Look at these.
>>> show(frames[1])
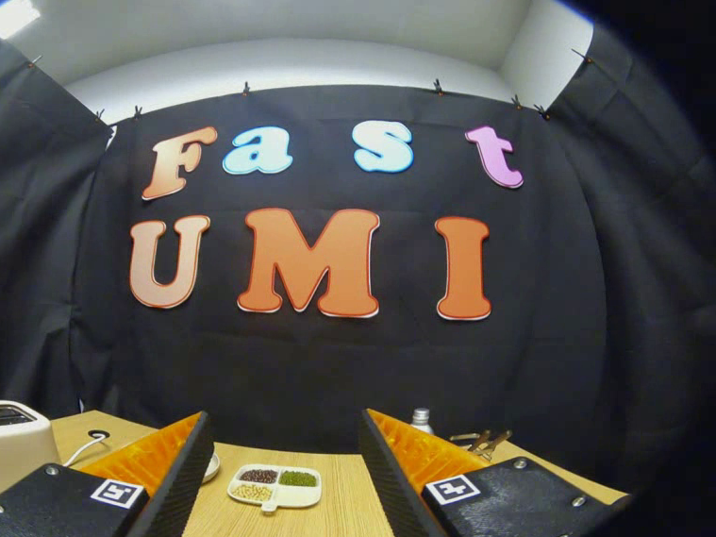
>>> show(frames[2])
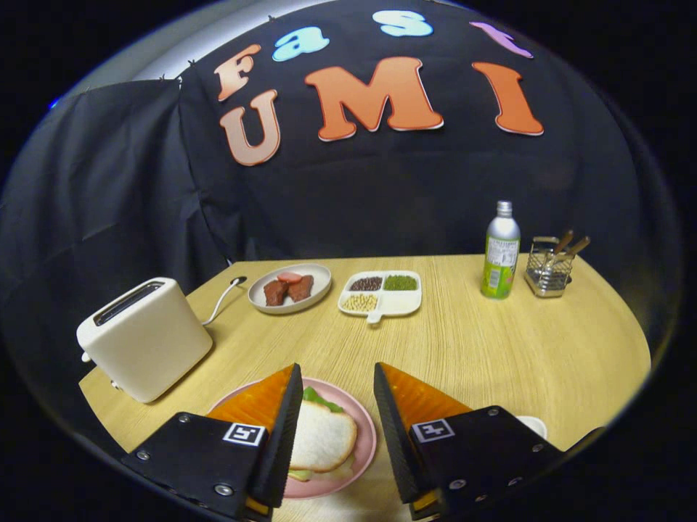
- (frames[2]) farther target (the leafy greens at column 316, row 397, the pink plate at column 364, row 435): the leafy greens
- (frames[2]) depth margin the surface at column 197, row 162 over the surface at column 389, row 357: 0.557 meters
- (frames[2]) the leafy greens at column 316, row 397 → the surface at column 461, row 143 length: 0.708 meters
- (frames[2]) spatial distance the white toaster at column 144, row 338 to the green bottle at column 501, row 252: 0.582 meters
